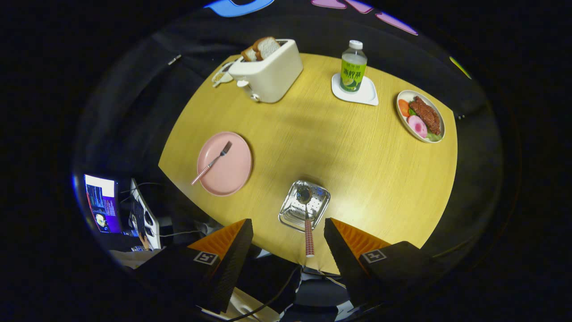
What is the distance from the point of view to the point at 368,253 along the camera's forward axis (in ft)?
0.222

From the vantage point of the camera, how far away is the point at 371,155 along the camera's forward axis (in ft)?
1.057

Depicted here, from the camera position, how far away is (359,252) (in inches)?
3.04

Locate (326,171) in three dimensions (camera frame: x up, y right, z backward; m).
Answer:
(-0.011, 0.087, -0.344)

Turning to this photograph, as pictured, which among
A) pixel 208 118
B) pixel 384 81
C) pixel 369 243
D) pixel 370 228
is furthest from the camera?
pixel 208 118

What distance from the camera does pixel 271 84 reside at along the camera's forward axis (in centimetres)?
31.7

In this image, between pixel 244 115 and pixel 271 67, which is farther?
pixel 244 115

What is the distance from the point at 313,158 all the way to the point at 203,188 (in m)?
0.358

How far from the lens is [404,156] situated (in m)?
0.297

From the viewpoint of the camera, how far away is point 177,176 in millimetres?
452

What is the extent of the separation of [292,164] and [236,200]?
0.634 ft

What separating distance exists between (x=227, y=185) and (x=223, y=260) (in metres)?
0.348

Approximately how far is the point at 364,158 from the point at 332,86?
25.9 cm

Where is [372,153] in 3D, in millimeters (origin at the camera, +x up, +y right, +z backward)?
(39, 202, -322)

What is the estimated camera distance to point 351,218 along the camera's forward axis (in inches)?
12.23

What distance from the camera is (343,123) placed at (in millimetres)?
352

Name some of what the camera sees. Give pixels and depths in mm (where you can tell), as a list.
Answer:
- pink plate [232,172]: 396 mm
- monitor [103,204]
- fork [212,163]: 406 mm
- cream toaster [268,71]: 271 mm
- green-labelled bottle [353,67]: 239 mm
- wire cutlery holder [292,213]

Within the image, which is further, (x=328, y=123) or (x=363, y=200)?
(x=328, y=123)
